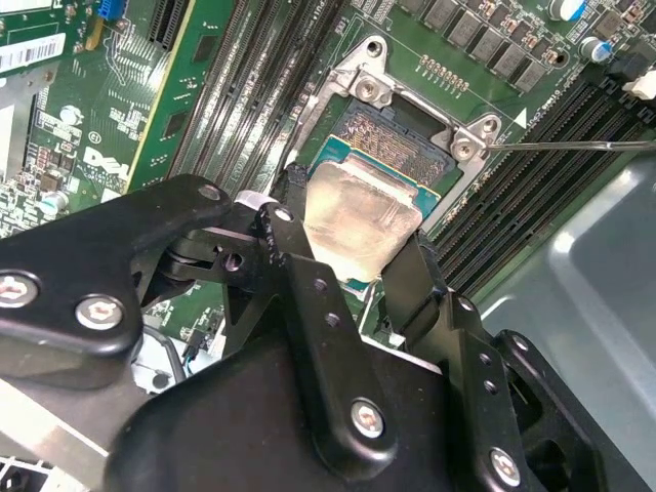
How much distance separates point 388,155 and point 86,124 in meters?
0.126

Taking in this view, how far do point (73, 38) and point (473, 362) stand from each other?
150 mm

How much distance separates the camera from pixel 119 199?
0.280 ft

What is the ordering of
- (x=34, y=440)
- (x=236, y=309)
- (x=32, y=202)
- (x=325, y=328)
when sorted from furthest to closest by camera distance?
(x=32, y=202)
(x=236, y=309)
(x=325, y=328)
(x=34, y=440)

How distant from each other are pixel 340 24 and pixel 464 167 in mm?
76

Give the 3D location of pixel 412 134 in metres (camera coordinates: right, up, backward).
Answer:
(0.035, 0.044, -0.163)

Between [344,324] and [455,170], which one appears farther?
[455,170]

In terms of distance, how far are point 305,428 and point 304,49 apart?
131 mm

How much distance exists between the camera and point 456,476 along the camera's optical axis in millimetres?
67

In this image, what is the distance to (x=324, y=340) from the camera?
72 millimetres

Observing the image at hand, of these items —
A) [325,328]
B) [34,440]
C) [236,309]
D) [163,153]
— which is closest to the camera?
[34,440]

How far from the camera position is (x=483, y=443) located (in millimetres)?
69

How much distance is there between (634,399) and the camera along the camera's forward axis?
0.134 metres

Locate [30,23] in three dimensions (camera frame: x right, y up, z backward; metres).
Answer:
(-0.077, 0.058, -0.105)

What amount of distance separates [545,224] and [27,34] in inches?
8.02

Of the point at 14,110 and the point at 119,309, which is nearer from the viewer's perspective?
the point at 119,309

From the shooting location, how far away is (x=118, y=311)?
62 mm

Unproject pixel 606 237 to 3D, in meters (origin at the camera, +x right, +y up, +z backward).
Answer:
(0.120, 0.003, -0.173)

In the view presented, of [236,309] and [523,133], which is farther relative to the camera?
[523,133]

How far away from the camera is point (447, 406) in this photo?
0.083 meters

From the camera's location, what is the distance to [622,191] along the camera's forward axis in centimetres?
17.4

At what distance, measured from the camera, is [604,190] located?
0.584 ft

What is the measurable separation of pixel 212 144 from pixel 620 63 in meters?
0.152
